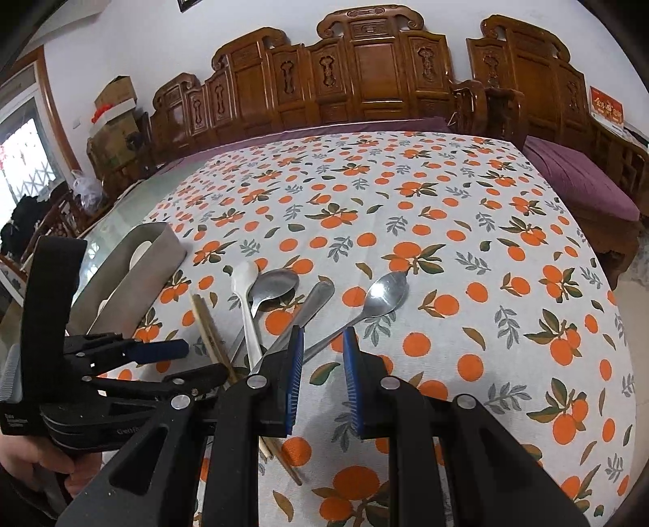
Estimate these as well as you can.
Depth reading at point (451, 125)?
Answer: 0.776m
Guess how far point (319, 230) is from the lens.
Answer: 0.287m
Okay, point (222, 157) versus point (124, 305): which one's closer to the camera?
Answer: point (124, 305)
